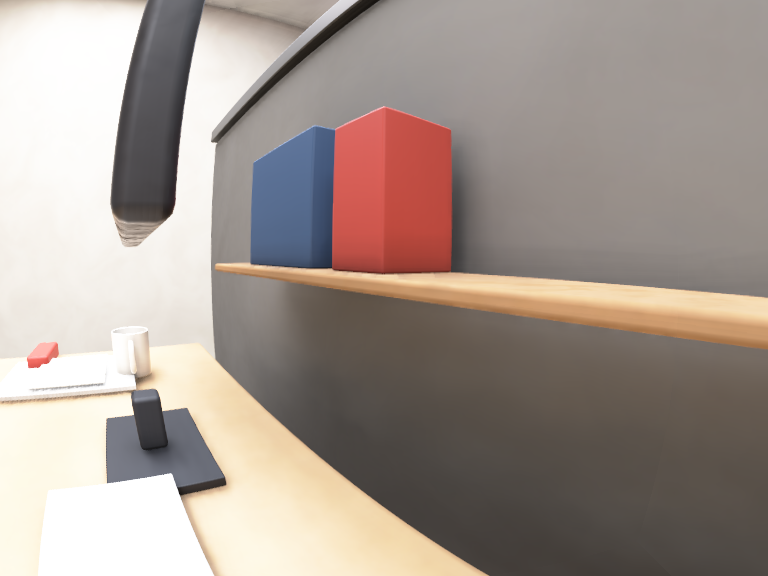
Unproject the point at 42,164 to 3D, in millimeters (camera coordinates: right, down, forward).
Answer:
(-2199, -795, 1605)

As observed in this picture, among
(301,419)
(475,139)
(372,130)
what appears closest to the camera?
(372,130)

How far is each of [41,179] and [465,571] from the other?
2806 millimetres

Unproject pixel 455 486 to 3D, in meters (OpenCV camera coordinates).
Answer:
(0.097, 0.269, 0.452)

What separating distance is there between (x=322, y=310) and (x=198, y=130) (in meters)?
2.32

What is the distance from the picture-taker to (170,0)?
0.446 feet

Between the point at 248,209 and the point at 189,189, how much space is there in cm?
168.4

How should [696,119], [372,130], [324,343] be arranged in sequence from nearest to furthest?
[696,119] → [372,130] → [324,343]

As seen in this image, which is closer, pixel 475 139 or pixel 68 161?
pixel 475 139

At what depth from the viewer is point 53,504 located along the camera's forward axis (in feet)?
0.67

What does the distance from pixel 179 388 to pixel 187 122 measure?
7.738 ft

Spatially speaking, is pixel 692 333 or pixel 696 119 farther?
pixel 696 119

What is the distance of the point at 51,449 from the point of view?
1.024 ft

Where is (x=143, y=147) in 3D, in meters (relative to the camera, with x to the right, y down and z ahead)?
(-0.115, -0.067, 0.145)

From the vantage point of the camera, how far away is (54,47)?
1.47 metres

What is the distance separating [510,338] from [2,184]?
286.1 cm

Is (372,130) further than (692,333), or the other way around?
(372,130)

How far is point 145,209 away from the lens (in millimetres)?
150

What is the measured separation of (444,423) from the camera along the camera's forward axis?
18.37 inches

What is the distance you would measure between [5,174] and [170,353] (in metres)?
2.18

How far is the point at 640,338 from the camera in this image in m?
0.28

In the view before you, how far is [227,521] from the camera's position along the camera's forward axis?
275 millimetres

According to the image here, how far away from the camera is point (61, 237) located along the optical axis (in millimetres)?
1760
